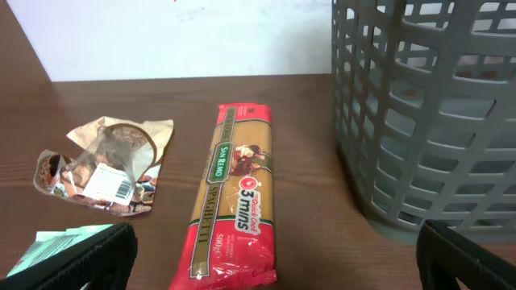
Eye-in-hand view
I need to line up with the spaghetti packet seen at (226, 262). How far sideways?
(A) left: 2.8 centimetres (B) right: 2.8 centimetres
(A)
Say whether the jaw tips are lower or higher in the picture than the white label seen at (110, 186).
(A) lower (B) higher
(A)
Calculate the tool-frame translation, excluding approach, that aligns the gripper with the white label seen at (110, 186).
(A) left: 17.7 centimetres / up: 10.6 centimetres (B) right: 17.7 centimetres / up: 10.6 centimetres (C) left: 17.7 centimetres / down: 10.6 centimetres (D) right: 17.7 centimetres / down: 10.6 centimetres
(C)
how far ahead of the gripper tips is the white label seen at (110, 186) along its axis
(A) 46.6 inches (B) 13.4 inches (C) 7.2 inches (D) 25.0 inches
(C)
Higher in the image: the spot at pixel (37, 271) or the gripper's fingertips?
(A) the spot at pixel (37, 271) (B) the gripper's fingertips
(B)
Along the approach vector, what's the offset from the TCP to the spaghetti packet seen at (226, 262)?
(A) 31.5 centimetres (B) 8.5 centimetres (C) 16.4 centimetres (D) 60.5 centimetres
(B)
